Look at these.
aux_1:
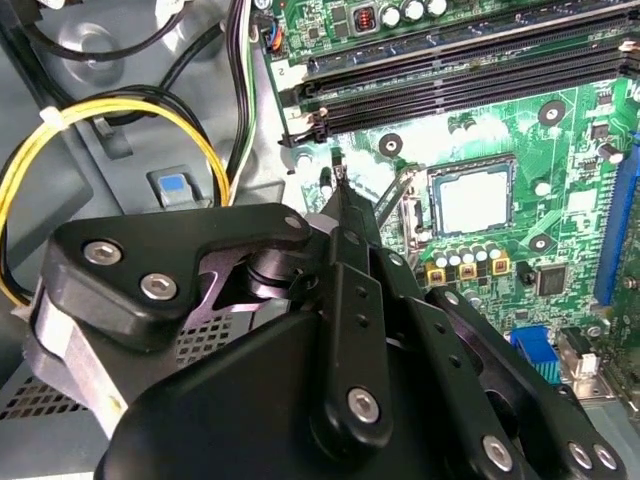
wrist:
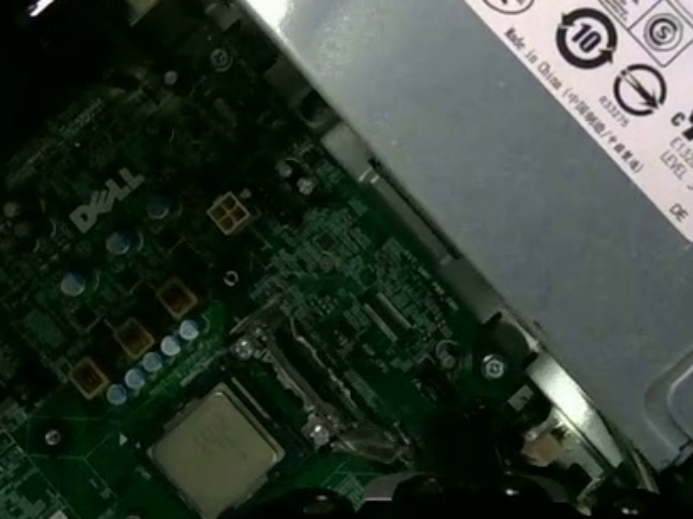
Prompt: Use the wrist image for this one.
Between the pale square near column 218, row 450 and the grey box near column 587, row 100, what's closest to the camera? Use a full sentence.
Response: Comparing the pale square near column 218, row 450 and the grey box near column 587, row 100, the smaller distance from the camera belongs to the grey box.

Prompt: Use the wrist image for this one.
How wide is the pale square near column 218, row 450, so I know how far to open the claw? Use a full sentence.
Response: The span of the pale square near column 218, row 450 from edge to edge is 0.031 meters.

